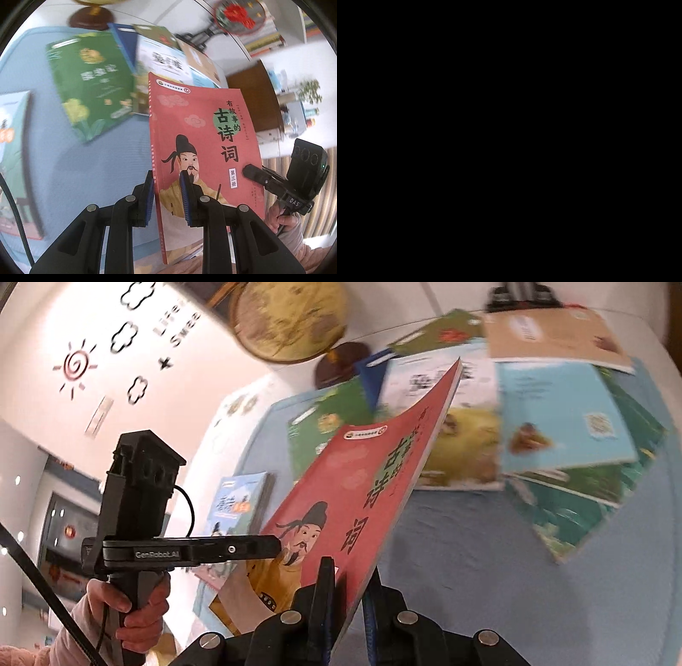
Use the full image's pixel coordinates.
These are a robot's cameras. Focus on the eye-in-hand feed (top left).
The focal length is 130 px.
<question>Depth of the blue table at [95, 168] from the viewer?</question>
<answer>18.3 cm</answer>
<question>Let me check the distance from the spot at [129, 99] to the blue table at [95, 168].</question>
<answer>13.9 cm</answer>
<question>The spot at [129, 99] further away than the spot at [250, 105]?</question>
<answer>No</answer>
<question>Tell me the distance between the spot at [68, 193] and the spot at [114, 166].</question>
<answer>9.6 cm</answer>
